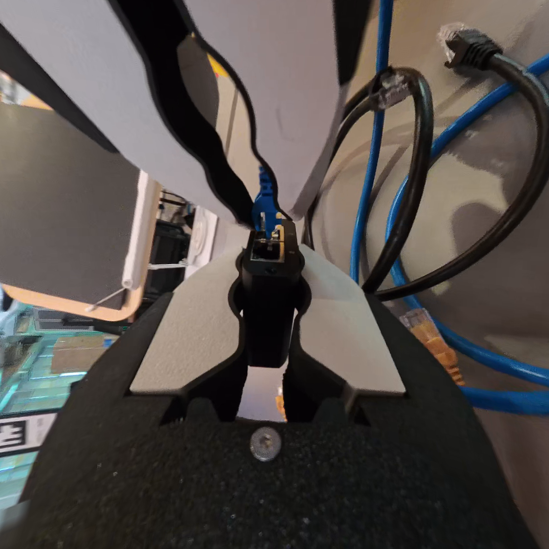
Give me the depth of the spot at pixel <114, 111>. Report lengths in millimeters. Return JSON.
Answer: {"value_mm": 63}
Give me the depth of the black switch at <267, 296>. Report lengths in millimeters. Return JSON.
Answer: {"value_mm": 93}
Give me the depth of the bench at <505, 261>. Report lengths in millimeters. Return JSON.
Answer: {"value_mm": 117}
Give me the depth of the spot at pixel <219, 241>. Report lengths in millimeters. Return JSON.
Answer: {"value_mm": 452}
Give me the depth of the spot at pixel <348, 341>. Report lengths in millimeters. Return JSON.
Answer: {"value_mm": 76}
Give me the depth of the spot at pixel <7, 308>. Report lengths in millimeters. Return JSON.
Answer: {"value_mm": 2944}
